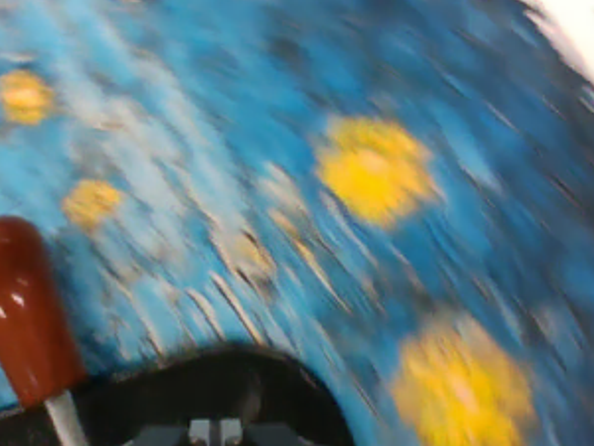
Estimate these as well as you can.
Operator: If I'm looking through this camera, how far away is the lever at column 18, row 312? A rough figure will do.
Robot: 0.35 meters
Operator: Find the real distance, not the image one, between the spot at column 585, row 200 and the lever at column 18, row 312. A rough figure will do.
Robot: 0.24 meters
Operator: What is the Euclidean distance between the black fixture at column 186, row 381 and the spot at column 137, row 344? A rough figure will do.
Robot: 0.03 meters
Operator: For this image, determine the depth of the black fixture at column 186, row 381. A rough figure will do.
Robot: 0.38 meters
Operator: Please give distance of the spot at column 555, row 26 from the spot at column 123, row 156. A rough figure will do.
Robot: 0.19 meters
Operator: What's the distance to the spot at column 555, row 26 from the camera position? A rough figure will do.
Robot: 0.39 meters
